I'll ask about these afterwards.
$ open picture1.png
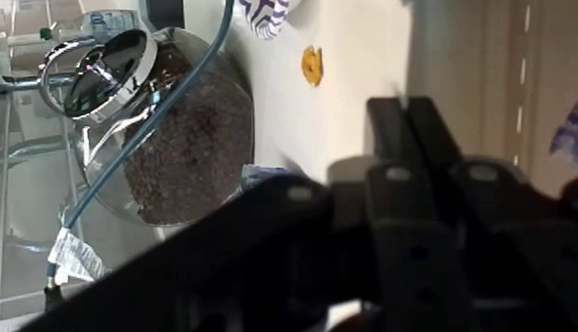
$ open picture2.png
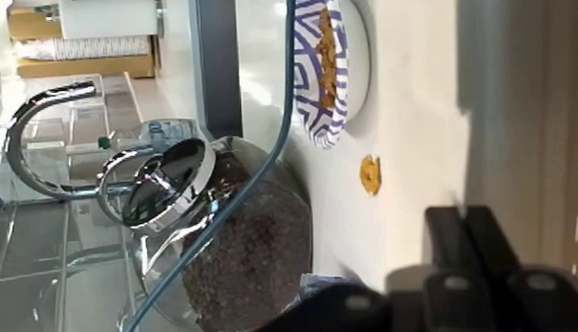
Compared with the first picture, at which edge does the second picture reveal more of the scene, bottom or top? top
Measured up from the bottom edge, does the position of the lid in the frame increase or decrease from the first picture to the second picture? decrease
